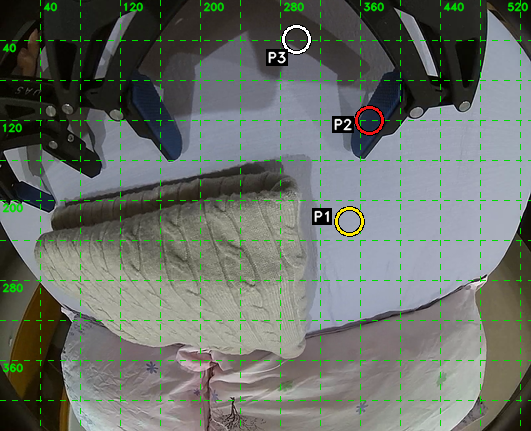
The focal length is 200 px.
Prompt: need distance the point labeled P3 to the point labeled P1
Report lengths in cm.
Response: Close to 12.7 cm.

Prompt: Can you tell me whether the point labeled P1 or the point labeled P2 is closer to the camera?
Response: The point labeled P2, by the look of it.

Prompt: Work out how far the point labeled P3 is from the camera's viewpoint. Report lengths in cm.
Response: 7.9 cm, roughly.

